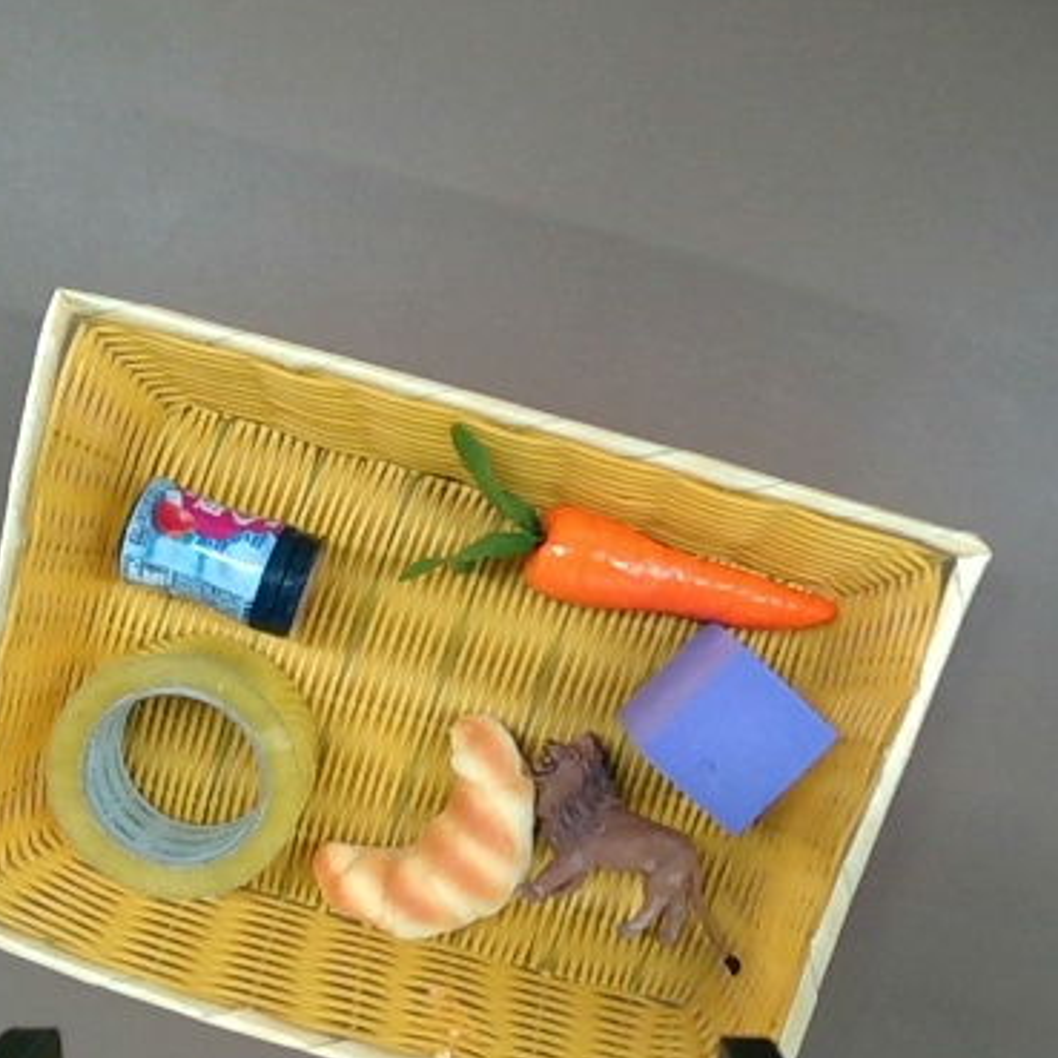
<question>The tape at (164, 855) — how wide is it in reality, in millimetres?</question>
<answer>Maybe 116 millimetres.</answer>
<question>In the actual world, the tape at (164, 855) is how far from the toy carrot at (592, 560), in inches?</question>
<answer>It's about 9.0 inches.</answer>
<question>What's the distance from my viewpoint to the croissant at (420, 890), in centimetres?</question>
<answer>Depth: 50.4 centimetres.</answer>
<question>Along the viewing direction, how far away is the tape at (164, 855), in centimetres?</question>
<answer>The camera is 49.3 centimetres from the tape at (164, 855).</answer>
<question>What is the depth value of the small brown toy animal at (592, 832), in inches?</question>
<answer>It's about 19.8 inches away.</answer>
